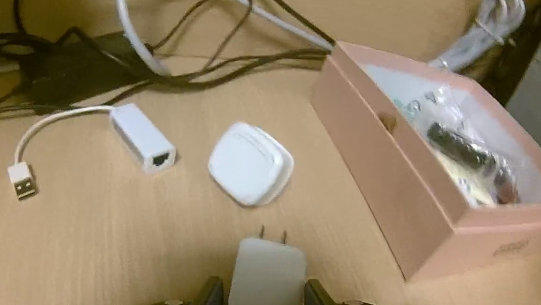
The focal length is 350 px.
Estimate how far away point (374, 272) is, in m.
0.204
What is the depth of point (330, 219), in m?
0.225
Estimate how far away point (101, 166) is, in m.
0.211
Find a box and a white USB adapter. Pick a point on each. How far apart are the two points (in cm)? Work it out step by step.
Box: pixel (435, 235), depth ~ 18.0 cm
White USB adapter: pixel (148, 143), depth ~ 21.1 cm
Difference across the image ~ 17.8 cm
Depth difference = 21.1 - 18.0 = 3.1 cm
Straight-line distance = sqrt(difference across the image**2 + depth difference**2) = sqrt(17.8**2 + 3.1**2) = 18.1 cm
